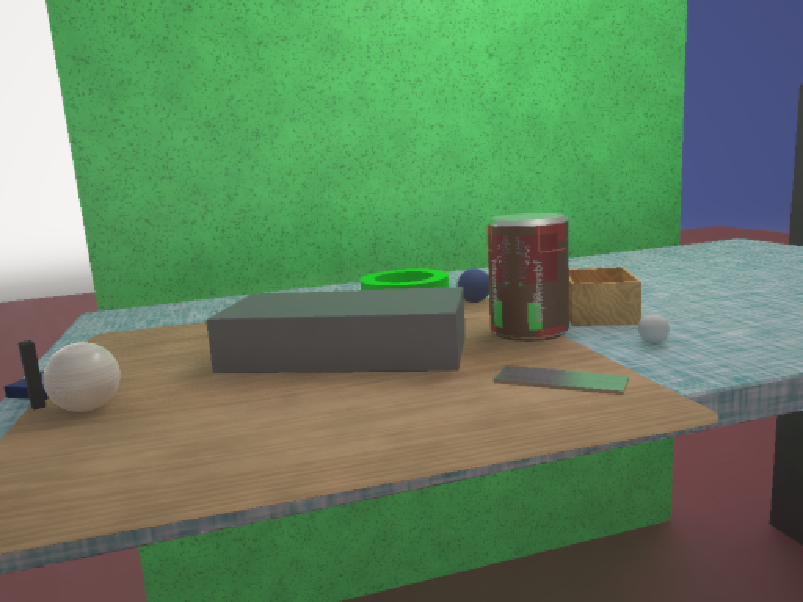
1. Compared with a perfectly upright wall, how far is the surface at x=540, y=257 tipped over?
Around 0 degrees
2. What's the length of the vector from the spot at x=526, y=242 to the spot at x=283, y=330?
Around 22.2 centimetres
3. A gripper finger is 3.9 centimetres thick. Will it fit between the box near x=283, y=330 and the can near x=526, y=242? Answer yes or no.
No
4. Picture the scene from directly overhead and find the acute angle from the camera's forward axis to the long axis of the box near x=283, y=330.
Around 81 degrees
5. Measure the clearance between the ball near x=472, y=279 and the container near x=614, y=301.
Around 8.3 centimetres
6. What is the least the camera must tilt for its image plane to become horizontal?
Around 78 degrees
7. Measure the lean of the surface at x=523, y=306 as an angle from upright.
Around 0 degrees
